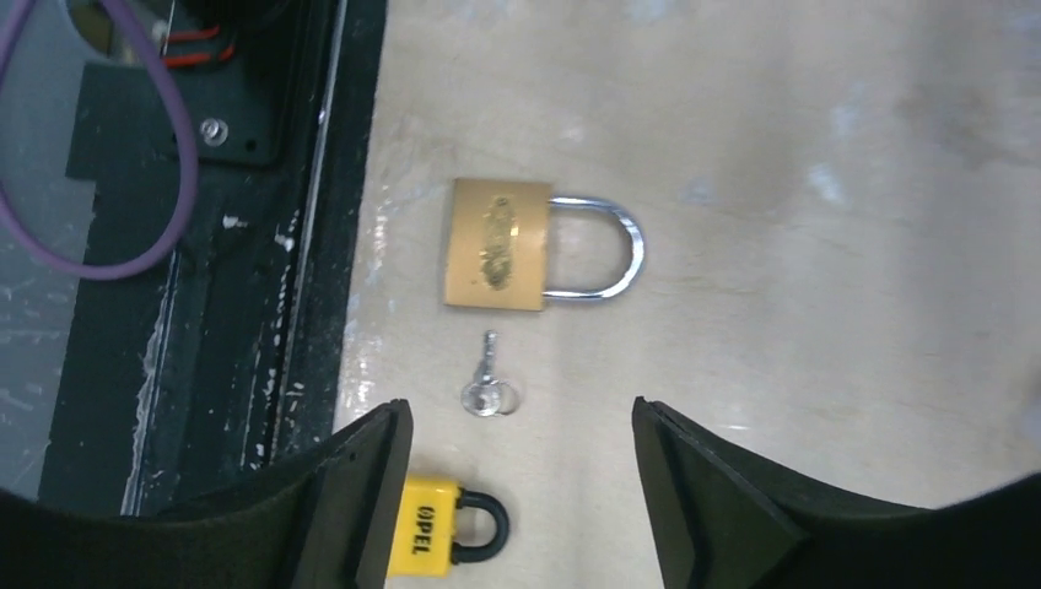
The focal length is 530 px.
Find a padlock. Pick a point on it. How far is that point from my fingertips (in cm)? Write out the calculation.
Where the fingertips would meet: at (521, 432), depth ≈ 14.6 cm
Padlock: at (500, 209), depth ≈ 27.0 cm
Ahead = object depth − fingertip depth = 27.0 − 14.6 = 12.4 cm
Right of the fingertips ≈ -1.3 cm
Down from the fingertips ≈ -8.2 cm
Total distance = √(ahead² + right² + down²) = √(12.4² + (-1.3)² + (-8.2)²) = 14.9 cm
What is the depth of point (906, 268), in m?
0.280
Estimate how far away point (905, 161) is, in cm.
28.5
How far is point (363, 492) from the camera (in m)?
0.119
